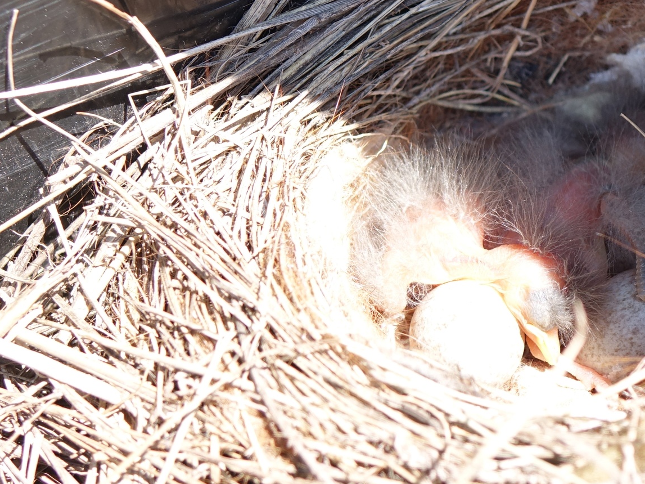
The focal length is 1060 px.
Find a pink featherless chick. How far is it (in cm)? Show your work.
Location: (454, 238)
Opposite edges: (370, 178), (566, 322)
Size in the image = sqrt((566 - 370)^2 + (322 - 178)^2) = 243 px
Actual size: about 3.5 cm
Distance from the camera = focal length * actual size / size in the image = 1060 * 3.5 / 243 = 15.3 cm
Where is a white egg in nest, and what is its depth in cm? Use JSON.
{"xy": [637, 322], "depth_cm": 14.2}
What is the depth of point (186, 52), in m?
0.154
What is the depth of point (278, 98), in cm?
15.6
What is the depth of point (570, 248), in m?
0.157
